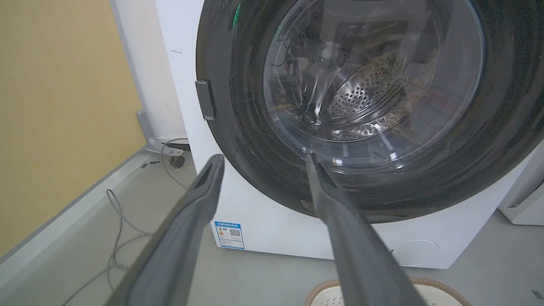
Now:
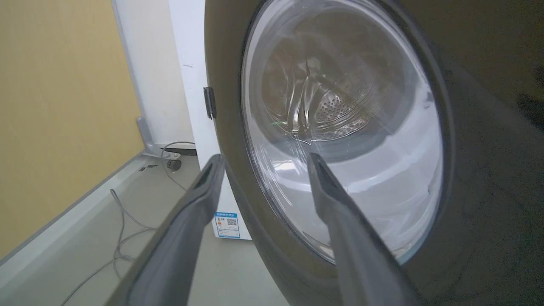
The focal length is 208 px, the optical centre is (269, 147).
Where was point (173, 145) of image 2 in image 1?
[176, 141]
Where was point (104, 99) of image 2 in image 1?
[100, 92]
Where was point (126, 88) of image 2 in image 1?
[123, 80]
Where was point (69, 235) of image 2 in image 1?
[65, 238]
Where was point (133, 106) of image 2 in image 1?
[132, 99]
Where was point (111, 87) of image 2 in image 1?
[107, 79]
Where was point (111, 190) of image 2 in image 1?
[108, 191]
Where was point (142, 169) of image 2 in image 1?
[144, 165]
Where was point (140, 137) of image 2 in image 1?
[141, 132]
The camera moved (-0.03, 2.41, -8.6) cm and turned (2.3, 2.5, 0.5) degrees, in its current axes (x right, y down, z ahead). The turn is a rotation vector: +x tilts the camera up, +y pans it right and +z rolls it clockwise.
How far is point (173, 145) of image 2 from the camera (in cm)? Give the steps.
Same point in image 1: (176, 141)
Lens distortion: small
Corrected for the turn = (176, 141) rotated by (-2.3, -2.5, -0.5) degrees = (165, 150)
Shift in x = 165 − 173 = -8 px, too small to triangulate
Estimated depth ≈ 111.4 cm
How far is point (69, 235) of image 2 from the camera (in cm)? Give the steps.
Same point in image 1: (65, 238)
Lens distortion: too large to triangulate
Estimated depth ≈ 70.8 cm
